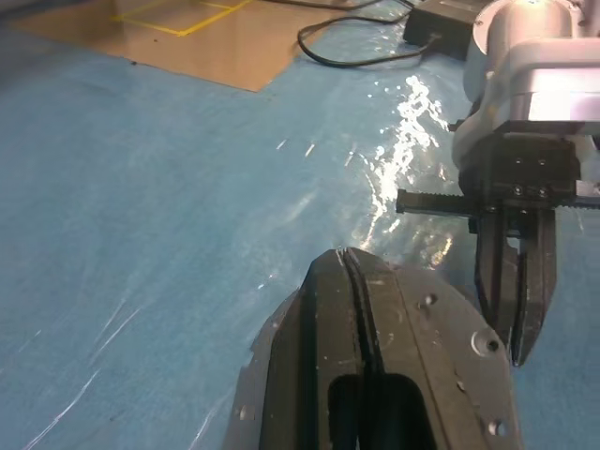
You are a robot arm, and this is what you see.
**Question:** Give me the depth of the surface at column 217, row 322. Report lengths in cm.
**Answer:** 19.6 centimetres

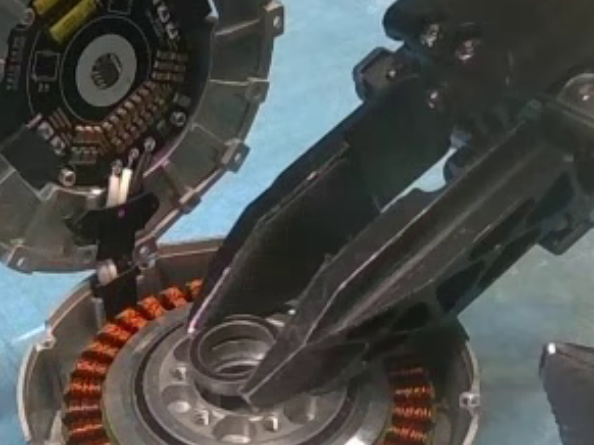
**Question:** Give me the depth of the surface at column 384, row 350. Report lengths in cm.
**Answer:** 16.7 centimetres

